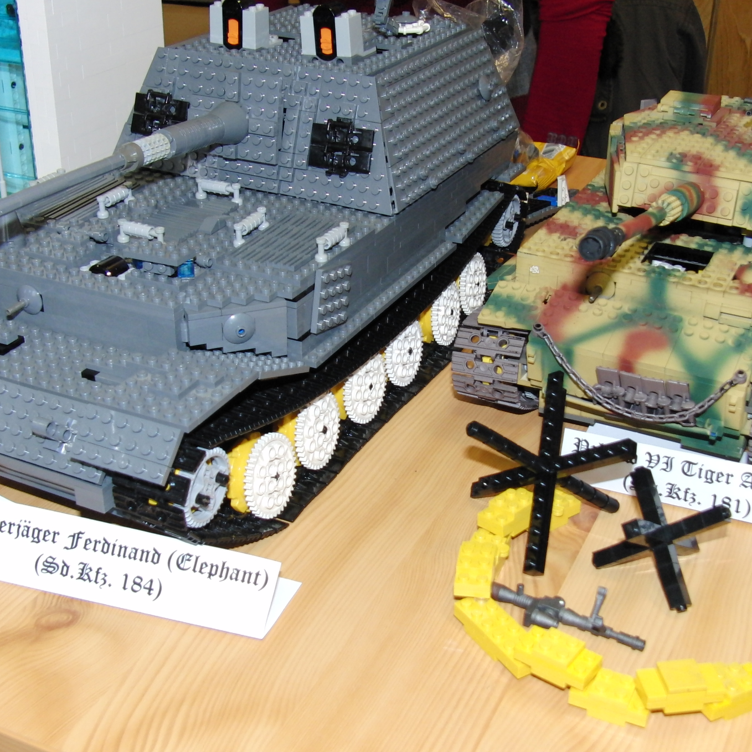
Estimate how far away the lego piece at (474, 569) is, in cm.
54.4
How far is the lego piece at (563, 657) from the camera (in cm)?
49.2
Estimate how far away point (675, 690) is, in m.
0.47
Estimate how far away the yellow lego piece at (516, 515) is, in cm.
58.9
